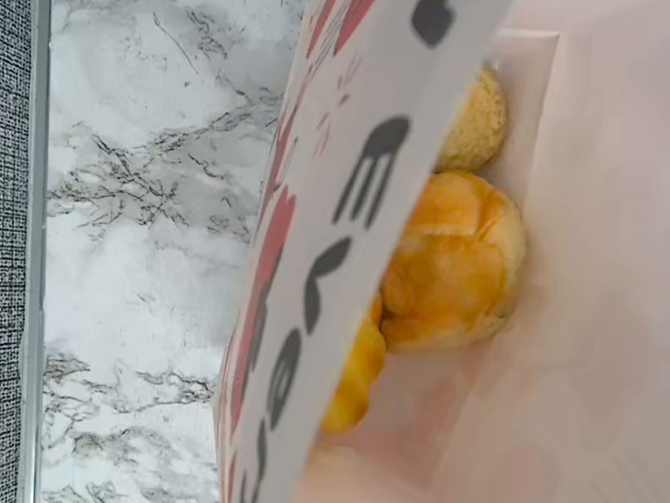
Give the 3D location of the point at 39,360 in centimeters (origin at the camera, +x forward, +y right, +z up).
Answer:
(41.3, -22.8, -7.9)

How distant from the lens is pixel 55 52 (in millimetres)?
384

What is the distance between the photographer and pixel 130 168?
37.1 cm

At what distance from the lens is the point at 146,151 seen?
369mm

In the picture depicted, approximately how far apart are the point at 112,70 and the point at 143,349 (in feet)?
0.576

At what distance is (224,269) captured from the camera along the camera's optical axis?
35.7 cm

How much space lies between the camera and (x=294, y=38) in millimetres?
352

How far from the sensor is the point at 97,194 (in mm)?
375

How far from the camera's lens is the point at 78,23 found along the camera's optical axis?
0.381m

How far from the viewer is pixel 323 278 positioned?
0.079 metres

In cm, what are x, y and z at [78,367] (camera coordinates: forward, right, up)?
(37.4, -17.7, -7.5)

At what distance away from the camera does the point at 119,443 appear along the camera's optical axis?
366 mm

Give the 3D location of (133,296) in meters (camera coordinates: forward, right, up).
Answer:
(0.368, -0.134, -0.029)
